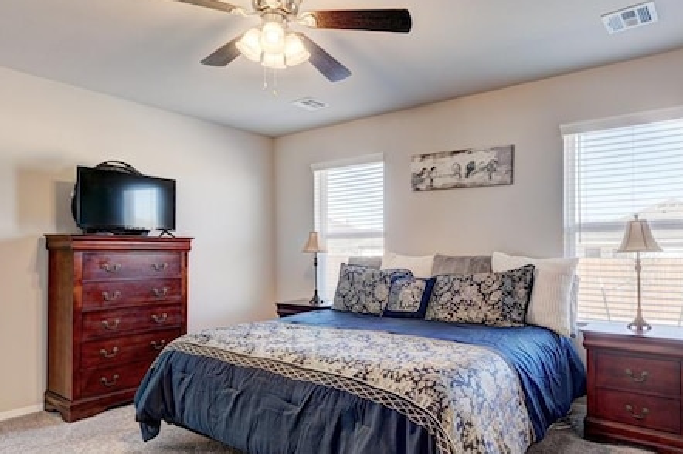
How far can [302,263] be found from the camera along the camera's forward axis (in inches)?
201

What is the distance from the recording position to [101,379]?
343 cm

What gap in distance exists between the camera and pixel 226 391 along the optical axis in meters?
2.35

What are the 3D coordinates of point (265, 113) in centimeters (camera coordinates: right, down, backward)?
(-71, -108, -449)

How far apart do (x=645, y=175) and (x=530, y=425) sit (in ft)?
6.55

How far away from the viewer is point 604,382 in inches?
102

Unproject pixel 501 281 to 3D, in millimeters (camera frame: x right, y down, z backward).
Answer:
(1077, 369, -2951)

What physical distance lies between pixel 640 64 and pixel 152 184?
12.6 ft

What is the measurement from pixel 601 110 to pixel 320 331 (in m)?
2.52

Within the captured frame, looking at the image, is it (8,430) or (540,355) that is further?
(8,430)

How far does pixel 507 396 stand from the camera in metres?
1.97

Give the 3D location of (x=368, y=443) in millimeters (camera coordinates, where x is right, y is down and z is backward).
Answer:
(110, 851, -1747)

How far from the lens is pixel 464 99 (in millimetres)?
3889

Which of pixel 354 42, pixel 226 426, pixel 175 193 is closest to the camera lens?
pixel 226 426

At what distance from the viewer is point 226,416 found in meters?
2.33

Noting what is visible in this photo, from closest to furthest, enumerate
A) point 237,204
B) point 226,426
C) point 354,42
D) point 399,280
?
point 226,426
point 354,42
point 399,280
point 237,204

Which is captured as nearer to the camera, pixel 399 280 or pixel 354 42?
pixel 354 42

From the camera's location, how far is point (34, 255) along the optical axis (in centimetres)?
362

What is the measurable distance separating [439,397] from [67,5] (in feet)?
9.00

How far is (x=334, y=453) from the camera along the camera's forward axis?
74.1 inches

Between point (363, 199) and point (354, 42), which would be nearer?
point (354, 42)

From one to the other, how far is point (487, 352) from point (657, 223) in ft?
5.81

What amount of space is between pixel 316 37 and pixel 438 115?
5.18 ft
